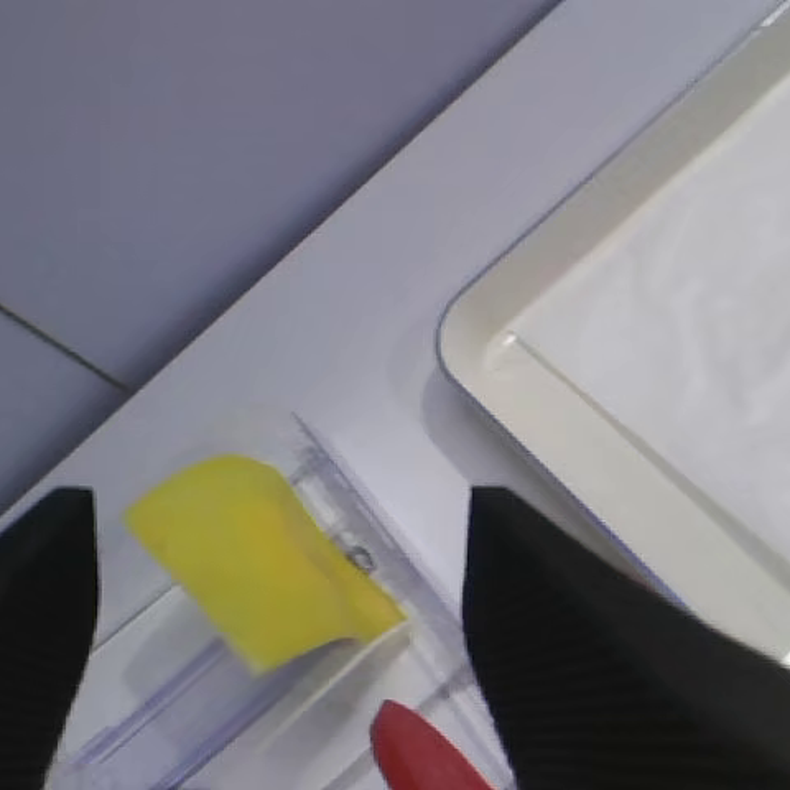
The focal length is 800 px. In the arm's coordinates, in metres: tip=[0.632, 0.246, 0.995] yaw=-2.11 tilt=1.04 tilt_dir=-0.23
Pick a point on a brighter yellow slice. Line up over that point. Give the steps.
Brighter yellow slice: at (260, 560)
Going straight down, the gripper lands at: (548, 729)
Error right in the picture ≈ -0.068 m
Error up in the picture ≈ 0.046 m
Picture right, in the arm's axes = (cos(yaw), sin(yaw)) = (cos(-2.11), sin(-2.11)) = (-0.513, -0.858)
Picture up, in the arm's axes = (-sin(yaw), cos(yaw)) = (0.858, -0.513)
Move = error right × picture right + error up × picture up = -0.068 × (-0.513, -0.858) + 0.046 × (0.858, -0.513) = (0.074, 0.035) m
Target = tip + move = (0.632, 0.246) + (0.074, 0.035) = (0.706, 0.281) m
Length of the move = √(0.074² + 0.035²) = 0.082 m
Lined up before moving (within 0.02 m)? 0.082 ≥ 0.02, so no
